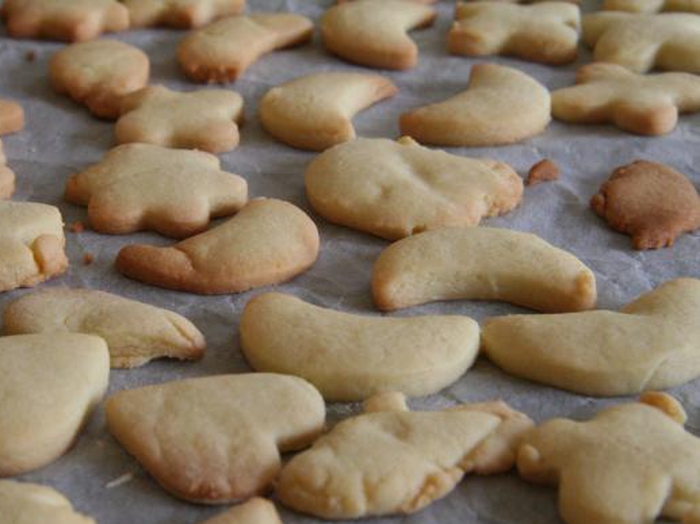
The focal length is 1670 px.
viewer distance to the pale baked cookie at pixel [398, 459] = 39.1 centimetres.
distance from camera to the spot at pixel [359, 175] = 49.6 centimetres.
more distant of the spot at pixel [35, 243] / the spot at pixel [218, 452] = The spot at pixel [35, 243].
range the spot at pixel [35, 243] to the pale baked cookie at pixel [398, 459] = 13.6 centimetres.
